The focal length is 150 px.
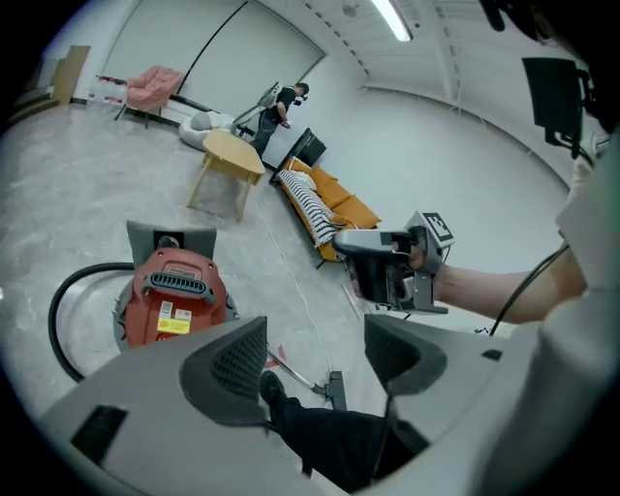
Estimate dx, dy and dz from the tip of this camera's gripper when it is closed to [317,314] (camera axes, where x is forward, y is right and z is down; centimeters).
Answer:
(92.0, 3.6, 44.1)

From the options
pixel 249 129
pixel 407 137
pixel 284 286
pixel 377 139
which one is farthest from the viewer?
pixel 249 129

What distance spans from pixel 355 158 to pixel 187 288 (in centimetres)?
252.6

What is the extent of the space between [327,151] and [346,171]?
29.01 inches

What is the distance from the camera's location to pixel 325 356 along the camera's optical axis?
0.802 meters

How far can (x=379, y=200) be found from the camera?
1720 millimetres

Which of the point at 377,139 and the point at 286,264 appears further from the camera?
the point at 377,139

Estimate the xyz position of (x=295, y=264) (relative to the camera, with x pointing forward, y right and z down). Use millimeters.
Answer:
(1280, -136, 152)

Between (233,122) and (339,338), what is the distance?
3011mm

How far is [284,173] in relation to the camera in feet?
6.740

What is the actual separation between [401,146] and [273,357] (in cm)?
255.9

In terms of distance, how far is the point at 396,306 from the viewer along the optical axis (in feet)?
0.600

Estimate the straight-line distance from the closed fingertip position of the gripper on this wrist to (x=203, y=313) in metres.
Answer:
0.276

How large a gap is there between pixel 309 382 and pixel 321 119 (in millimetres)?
3674

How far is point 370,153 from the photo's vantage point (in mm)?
1872

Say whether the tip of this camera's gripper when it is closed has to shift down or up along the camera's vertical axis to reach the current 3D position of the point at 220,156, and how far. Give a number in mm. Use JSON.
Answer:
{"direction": "up", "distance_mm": 619}

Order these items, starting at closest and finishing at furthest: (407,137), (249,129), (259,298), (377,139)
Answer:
(259,298) → (407,137) → (377,139) → (249,129)

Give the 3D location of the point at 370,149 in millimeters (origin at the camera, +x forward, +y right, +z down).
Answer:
(1878, 892, -1482)

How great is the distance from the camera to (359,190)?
192.4 centimetres

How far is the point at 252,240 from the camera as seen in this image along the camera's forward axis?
112.2 cm

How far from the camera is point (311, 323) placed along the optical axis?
93.7 centimetres

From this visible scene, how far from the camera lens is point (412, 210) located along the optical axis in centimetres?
144.0

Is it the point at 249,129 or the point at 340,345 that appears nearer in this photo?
the point at 340,345

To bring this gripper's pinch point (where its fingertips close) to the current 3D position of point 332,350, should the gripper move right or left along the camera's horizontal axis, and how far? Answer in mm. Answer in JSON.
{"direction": "right", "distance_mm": 138}

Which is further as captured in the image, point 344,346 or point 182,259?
point 344,346

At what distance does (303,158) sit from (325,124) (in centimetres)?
99.7

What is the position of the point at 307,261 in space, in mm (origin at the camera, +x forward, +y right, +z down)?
(1432, -37, 131)
